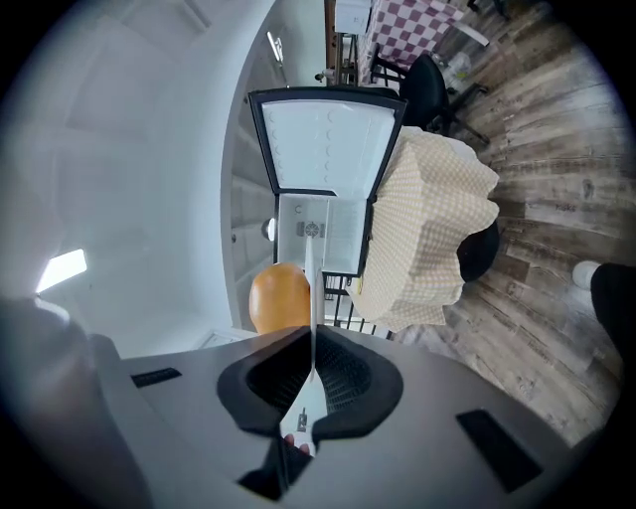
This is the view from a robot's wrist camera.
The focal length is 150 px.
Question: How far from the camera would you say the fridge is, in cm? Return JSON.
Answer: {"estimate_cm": 94.1}

